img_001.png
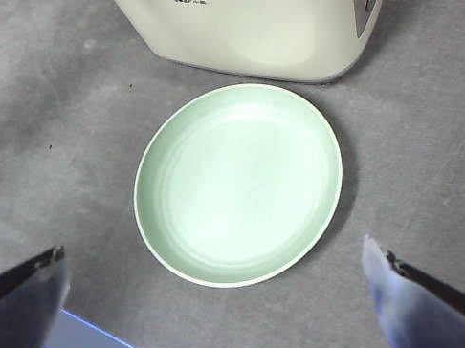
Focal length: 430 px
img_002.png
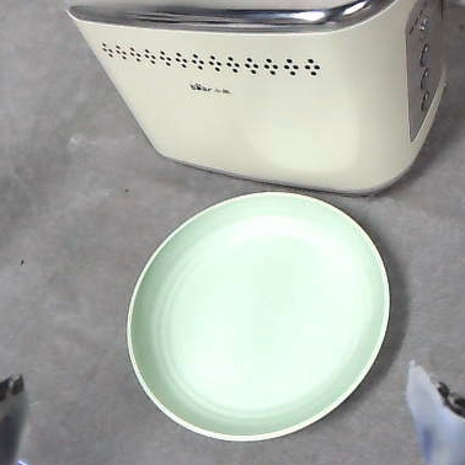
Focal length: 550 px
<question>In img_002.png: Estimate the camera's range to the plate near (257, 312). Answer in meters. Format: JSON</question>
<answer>{"result_m": 0.424}</answer>
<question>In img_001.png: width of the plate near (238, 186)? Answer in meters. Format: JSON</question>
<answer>{"result_m": 0.194}</answer>
